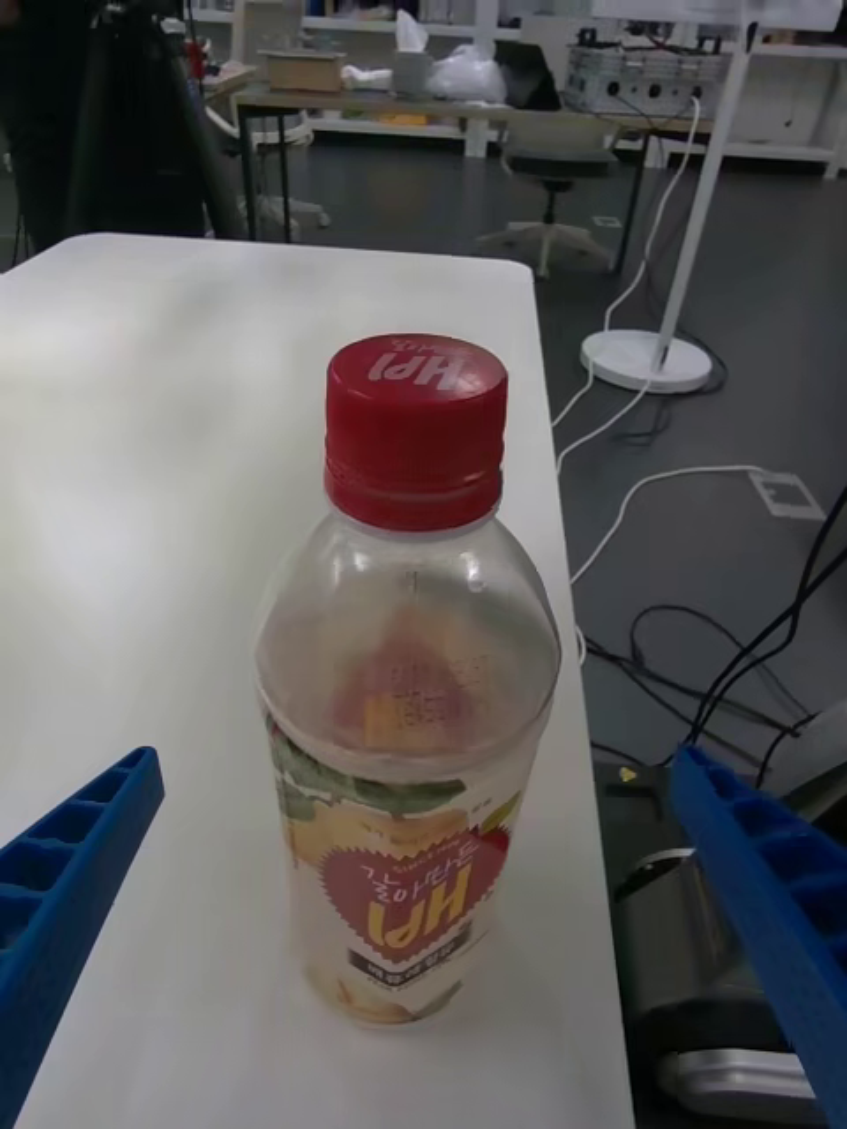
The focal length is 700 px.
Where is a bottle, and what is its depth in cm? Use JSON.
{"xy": [406, 683], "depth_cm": 12.7}
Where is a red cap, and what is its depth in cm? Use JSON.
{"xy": [406, 433], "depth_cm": 10.5}
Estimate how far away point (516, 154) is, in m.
3.002
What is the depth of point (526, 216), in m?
4.252
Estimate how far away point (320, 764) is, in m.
0.137
